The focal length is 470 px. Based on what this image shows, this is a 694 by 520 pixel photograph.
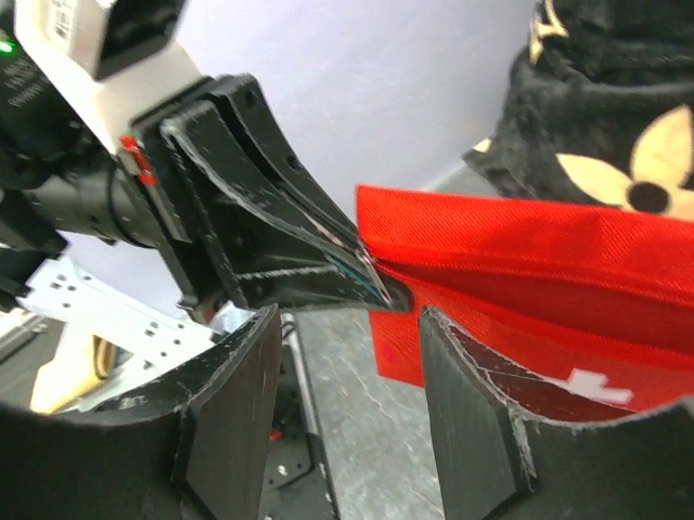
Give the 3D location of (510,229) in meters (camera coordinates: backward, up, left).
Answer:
(-0.165, 0.011, -0.058)

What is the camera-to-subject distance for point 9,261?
459 millimetres

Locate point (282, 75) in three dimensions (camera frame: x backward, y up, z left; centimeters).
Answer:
(-66.2, 26.1, 9.1)

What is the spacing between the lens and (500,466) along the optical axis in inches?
2.52

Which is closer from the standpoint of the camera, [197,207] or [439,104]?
[197,207]

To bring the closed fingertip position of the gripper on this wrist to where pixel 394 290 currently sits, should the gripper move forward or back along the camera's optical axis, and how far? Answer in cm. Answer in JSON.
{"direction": "forward", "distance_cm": 5.3}

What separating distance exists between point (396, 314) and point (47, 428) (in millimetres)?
179

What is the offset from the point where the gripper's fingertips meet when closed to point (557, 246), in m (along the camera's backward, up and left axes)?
(-0.012, 0.022, -0.073)

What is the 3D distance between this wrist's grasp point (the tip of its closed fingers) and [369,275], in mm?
55

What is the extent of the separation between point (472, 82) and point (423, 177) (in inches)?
6.75

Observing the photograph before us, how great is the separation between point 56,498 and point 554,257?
0.518ft

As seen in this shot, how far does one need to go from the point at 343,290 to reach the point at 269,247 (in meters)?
0.040

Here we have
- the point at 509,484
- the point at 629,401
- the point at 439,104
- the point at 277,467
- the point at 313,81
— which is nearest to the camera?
the point at 509,484

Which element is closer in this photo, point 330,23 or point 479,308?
point 479,308

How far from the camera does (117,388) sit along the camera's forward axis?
0.838m

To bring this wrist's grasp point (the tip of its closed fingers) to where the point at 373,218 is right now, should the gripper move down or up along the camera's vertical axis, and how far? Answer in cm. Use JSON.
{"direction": "up", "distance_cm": 3.4}

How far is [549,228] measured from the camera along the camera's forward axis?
161 millimetres

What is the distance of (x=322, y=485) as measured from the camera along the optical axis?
51.6cm

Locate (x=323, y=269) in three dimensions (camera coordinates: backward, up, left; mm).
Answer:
(-211, -4, 10)

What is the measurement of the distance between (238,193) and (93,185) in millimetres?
86

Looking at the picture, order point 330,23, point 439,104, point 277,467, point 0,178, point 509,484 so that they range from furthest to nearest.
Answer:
point 439,104 → point 330,23 → point 277,467 → point 0,178 → point 509,484

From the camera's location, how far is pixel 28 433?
3.8cm

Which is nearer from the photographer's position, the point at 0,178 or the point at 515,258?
the point at 515,258

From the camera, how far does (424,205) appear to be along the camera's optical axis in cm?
17.4

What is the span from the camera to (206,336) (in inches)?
20.45

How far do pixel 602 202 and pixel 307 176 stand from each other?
14.39 inches

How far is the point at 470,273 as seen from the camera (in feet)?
0.584
